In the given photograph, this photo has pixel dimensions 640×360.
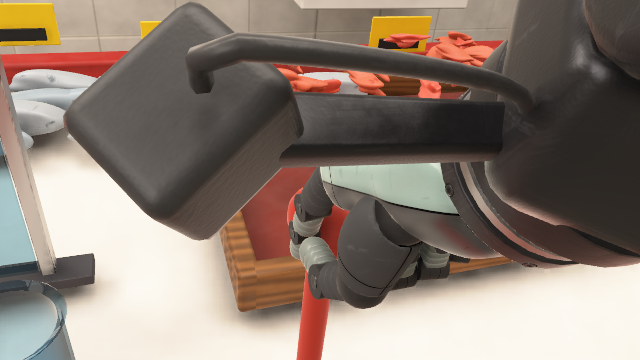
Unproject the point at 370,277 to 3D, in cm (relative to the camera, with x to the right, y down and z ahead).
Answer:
(1.9, 3.7, 19.7)

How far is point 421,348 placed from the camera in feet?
1.979

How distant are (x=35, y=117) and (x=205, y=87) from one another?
881mm

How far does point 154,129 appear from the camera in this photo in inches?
2.61

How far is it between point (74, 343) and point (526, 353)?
516mm

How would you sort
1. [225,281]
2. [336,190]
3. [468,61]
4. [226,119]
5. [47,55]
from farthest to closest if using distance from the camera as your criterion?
[47,55] > [468,61] > [225,281] > [336,190] > [226,119]

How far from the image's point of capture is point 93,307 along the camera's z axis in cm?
60.8

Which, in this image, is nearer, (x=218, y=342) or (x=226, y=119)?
(x=226, y=119)

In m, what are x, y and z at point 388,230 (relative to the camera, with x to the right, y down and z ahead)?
(0.024, 0.018, 0.182)

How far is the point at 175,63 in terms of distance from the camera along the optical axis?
0.069 metres

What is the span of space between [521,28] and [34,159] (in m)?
0.884

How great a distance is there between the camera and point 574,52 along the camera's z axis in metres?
0.091

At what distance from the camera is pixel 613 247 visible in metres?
0.112

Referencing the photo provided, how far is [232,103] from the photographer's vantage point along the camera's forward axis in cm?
6.6

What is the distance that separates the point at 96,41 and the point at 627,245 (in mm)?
2215

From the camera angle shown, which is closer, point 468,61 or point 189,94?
point 189,94

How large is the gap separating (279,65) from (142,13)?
1.136 metres

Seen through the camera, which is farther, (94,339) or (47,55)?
(47,55)

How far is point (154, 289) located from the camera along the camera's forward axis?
63.9 cm

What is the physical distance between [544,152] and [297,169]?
73.0 centimetres

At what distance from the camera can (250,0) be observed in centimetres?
212.9

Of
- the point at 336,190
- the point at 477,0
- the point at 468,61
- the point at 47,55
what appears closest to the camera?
the point at 336,190

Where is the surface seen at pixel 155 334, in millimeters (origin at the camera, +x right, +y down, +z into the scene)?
(-186, 175, 585)
